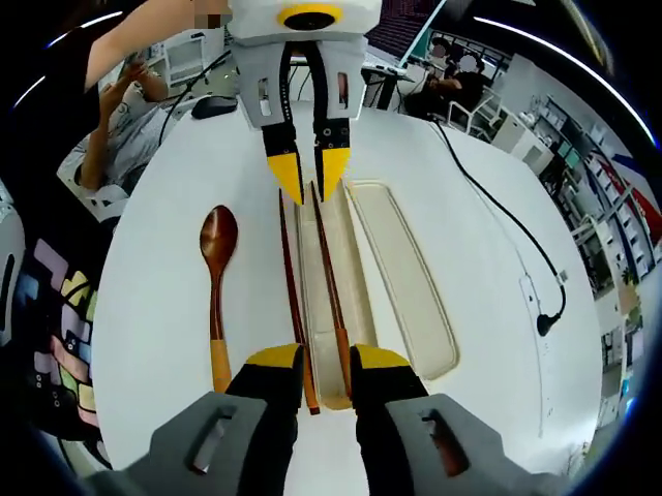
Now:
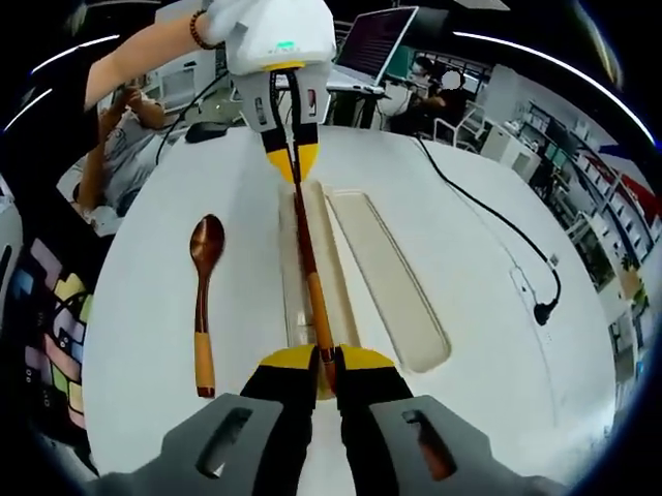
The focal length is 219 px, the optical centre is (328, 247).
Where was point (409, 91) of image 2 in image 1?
[426, 71]
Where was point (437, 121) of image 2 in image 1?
[452, 104]
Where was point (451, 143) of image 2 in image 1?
[465, 128]
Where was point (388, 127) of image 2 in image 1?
[403, 107]
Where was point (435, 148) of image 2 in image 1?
[455, 136]
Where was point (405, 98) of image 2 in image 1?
[423, 78]
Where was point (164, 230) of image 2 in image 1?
[171, 221]
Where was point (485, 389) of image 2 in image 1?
[485, 395]
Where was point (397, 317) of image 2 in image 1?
[413, 323]
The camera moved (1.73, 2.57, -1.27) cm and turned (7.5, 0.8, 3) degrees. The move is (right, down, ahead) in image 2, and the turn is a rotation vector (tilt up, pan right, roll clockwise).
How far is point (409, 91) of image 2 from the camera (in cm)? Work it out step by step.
Same point in image 1: (426, 71)
Lens distortion: too large to triangulate
Estimated depth: about 142.9 cm
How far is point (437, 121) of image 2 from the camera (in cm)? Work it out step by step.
Same point in image 1: (452, 104)
Lens distortion: too large to triangulate
Estimated depth: about 153.3 cm
